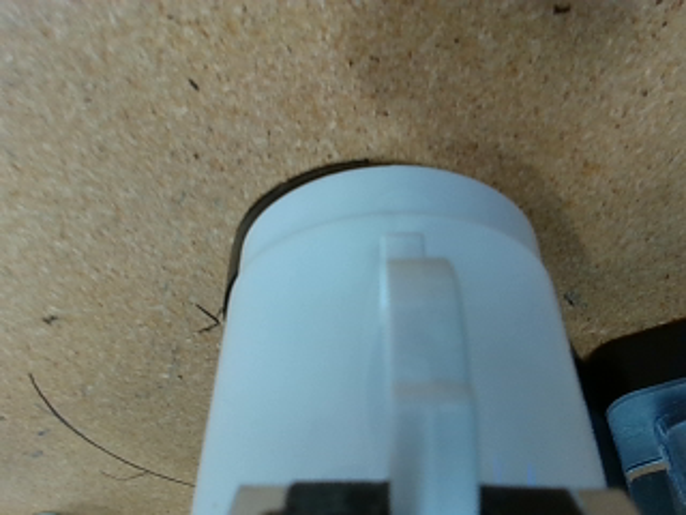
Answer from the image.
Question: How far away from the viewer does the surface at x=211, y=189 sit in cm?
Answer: About 25.5 cm.

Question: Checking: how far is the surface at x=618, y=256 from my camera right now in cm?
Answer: About 28.9 cm.

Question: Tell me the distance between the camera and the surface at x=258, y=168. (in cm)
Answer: About 24.7 cm.

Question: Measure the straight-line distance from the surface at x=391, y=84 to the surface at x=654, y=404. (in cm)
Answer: About 20.4 cm.

